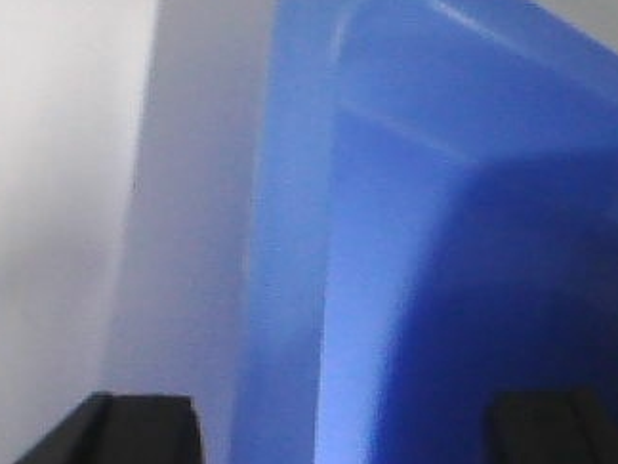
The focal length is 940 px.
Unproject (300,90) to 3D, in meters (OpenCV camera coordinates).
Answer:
(-0.002, -0.025, 0.169)

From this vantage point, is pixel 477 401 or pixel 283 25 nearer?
pixel 283 25

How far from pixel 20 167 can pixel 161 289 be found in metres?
0.034

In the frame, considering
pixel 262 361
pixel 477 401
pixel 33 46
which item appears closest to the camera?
pixel 262 361

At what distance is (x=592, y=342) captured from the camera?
234 mm

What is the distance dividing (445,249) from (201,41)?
7.2 cm

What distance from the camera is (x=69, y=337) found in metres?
0.169

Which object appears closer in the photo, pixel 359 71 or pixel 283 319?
pixel 283 319

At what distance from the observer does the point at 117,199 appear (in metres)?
0.180

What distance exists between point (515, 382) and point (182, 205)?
88 millimetres

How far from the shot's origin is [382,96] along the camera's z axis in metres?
0.212

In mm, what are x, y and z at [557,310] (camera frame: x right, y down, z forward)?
(62, 20, 233)

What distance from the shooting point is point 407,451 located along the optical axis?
197 mm

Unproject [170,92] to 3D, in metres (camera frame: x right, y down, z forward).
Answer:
(-0.028, -0.028, 0.192)

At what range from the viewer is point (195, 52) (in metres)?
0.197

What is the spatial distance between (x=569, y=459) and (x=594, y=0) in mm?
233

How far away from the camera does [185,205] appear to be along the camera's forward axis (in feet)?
0.612

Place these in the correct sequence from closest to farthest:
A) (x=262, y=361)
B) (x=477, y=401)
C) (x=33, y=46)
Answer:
(x=262, y=361) → (x=33, y=46) → (x=477, y=401)

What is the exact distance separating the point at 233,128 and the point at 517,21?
69mm

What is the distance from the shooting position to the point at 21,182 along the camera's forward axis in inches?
6.75

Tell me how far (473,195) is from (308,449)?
0.323 feet

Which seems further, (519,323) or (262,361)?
(519,323)

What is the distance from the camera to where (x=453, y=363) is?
0.210 m
